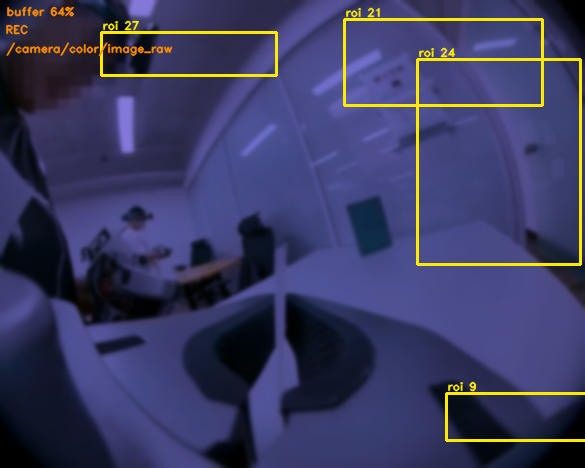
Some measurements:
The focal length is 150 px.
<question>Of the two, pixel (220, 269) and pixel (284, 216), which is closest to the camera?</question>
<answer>pixel (284, 216)</answer>
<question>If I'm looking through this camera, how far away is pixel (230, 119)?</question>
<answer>about 1.50 m</answer>
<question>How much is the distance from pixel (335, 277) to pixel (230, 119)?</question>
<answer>about 2.04 m</answer>
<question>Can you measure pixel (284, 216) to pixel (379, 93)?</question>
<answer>about 1.12 m</answer>
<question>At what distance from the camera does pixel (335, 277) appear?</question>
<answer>about 0.61 m</answer>
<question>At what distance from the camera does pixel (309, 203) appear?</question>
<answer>about 1.13 m</answer>
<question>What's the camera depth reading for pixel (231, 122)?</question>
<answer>about 1.52 m</answer>
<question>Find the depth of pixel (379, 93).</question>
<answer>about 0.60 m</answer>
